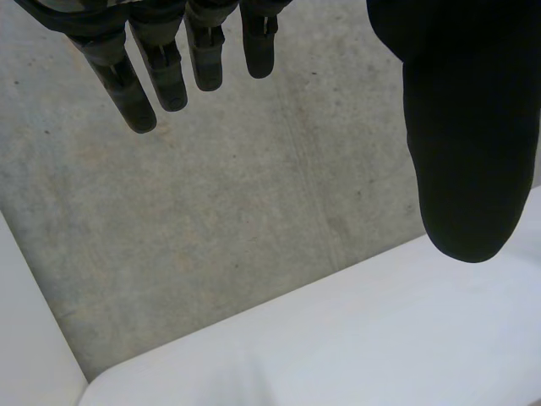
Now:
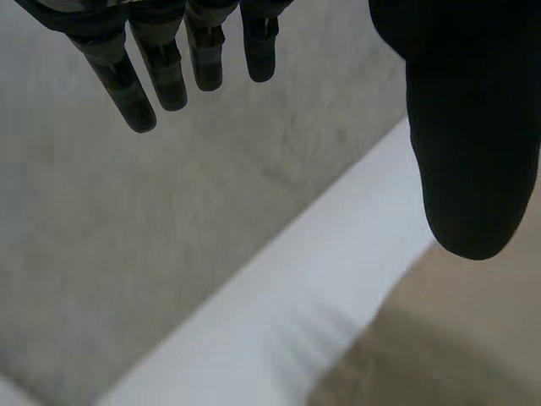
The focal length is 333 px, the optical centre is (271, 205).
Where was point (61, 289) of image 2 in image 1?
[123, 258]
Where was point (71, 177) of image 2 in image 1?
[168, 166]
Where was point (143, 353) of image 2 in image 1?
[167, 338]
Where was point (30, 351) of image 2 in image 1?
[79, 300]
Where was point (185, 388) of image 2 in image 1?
[201, 389]
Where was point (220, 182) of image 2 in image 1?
[288, 214]
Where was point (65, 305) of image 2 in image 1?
[121, 272]
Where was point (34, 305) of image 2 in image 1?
[97, 263]
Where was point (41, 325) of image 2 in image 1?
[96, 281]
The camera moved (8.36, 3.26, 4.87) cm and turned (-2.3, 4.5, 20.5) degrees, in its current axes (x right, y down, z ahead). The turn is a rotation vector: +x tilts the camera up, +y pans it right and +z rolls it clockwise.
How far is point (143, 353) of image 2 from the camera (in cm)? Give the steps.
Match in image 1: (167, 338)
Lens distortion: small
With the camera's turn undone = (167, 338) rotated by (2.3, -4.5, -20.5) degrees = (192, 358)
Shift in x = 192 - 143 = 49 px
Pixels from centre = 192 - 271 = -79 px
Depth = (focal length × move right - pixels from centre × move ahead) / shift = (333 × 8.36 - (-79) × 4.87) / 49 = (2783.88 - (-384.73)) / 49 = 3168.61 / 49 = 64.7 cm
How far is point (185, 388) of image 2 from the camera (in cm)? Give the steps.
Match in image 1: (201, 389)
Lens distortion: small
With the camera's turn undone = (201, 389) rotated by (2.3, -4.5, -20.5) degrees = (242, 391)
Shift in x = 242 - 185 = 57 px
Pixels from centre = 242 - 271 = -29 px
Depth = (focal length × move right - pixels from centre × move ahead) / shift = (333 × 8.36 - (-29) × 4.87) / 57 = (2783.88 - (-141.23)) / 57 = 2925.11 / 57 = 51.3 cm
